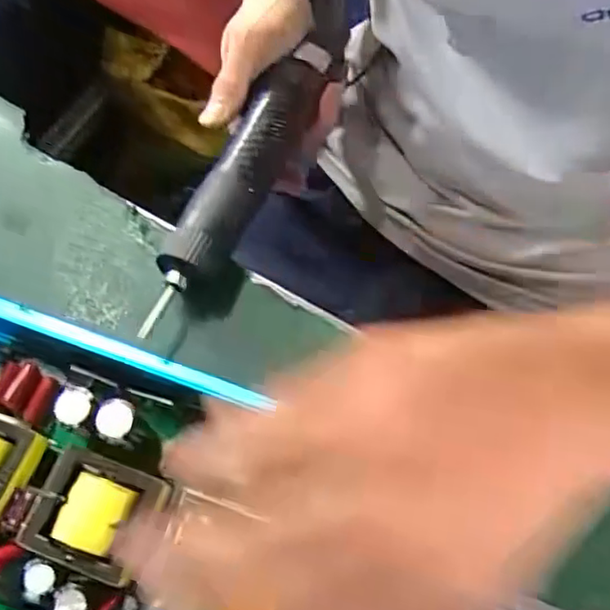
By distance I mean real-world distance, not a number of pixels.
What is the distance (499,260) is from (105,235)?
0.868 feet

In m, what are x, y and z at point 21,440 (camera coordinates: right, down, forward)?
(-0.123, 0.059, 0.271)

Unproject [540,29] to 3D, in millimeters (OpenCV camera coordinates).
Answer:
(107, -125, 284)

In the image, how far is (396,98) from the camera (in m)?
0.441

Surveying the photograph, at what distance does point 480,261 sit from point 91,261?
26.0 centimetres

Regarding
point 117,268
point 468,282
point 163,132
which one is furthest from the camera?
point 163,132

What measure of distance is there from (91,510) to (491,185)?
306mm

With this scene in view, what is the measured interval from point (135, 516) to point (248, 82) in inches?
9.94

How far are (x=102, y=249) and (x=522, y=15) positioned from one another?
24.8 centimetres

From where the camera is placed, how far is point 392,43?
0.412 meters

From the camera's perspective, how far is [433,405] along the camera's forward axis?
0.632 ft

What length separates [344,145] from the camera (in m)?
0.474

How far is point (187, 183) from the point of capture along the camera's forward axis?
1.201 meters

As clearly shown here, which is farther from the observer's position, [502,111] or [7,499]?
[502,111]

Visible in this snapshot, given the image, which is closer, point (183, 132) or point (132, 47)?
point (132, 47)

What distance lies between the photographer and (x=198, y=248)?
12.61 inches

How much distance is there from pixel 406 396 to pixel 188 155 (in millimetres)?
1081

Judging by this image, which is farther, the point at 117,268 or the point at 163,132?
the point at 163,132

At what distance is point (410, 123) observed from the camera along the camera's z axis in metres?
0.441

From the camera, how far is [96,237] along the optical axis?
0.359m

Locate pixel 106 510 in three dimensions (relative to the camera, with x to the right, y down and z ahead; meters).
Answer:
(-0.080, 0.083, 0.252)

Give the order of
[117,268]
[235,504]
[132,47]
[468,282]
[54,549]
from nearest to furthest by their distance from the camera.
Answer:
[235,504]
[54,549]
[117,268]
[468,282]
[132,47]

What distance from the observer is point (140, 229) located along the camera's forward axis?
1.185 feet
